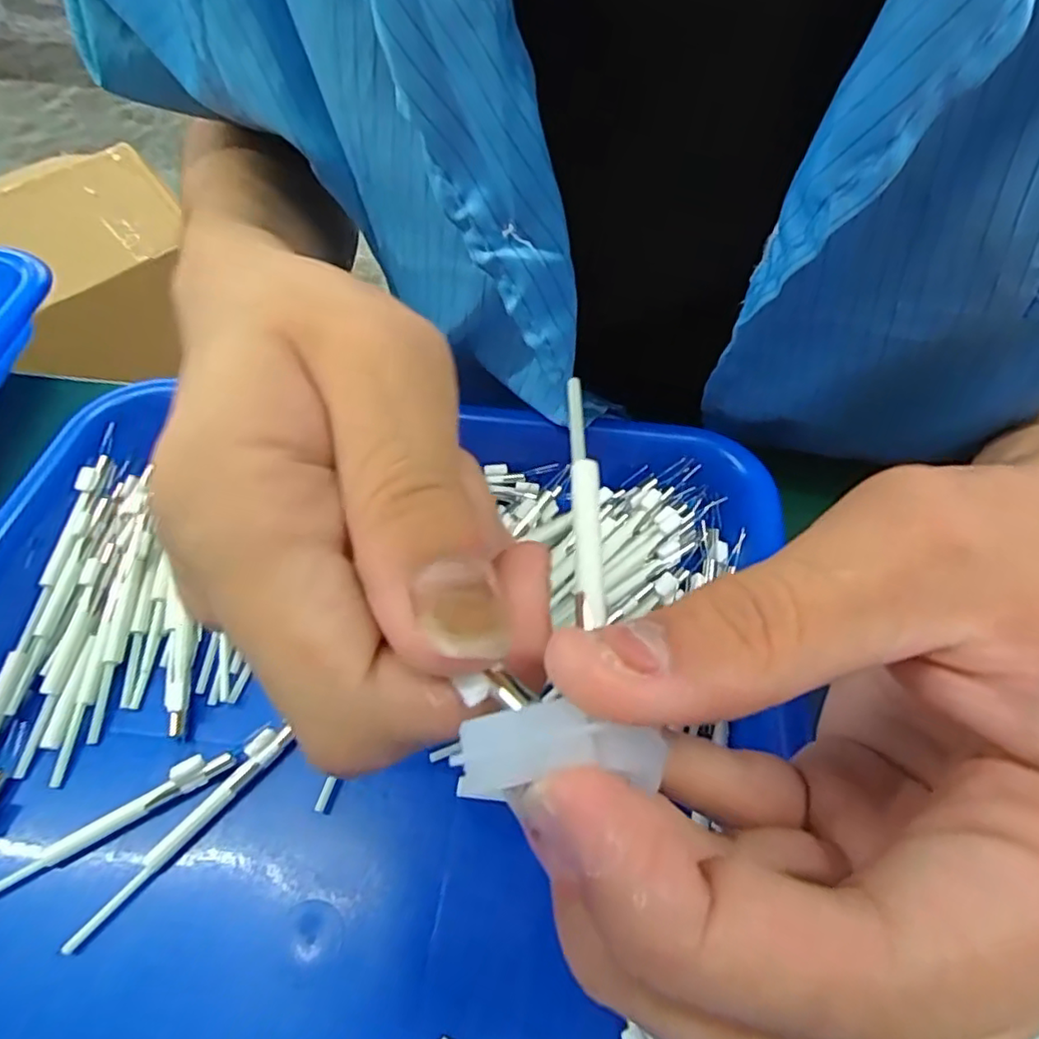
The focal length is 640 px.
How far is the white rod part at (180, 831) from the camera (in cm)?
17.0
